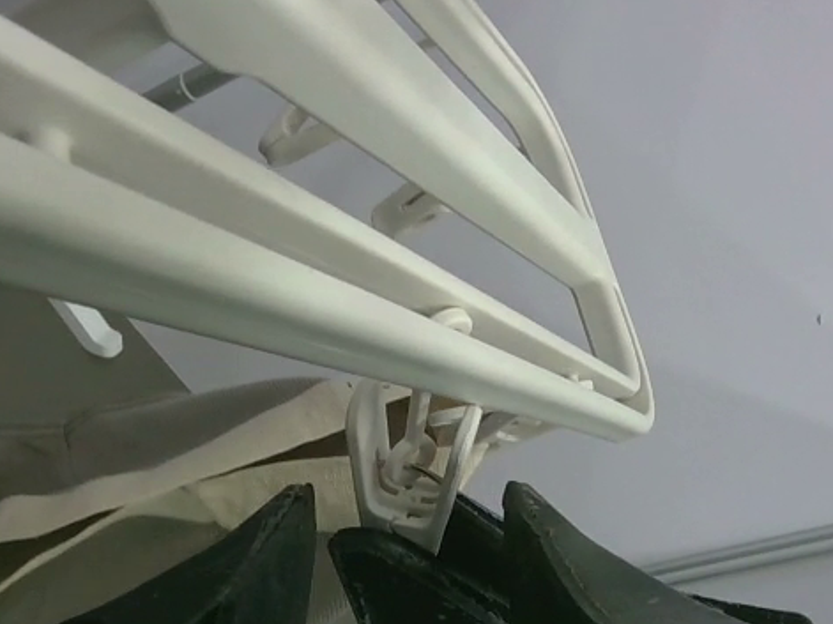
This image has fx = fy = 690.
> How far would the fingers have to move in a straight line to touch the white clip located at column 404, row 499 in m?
0.006
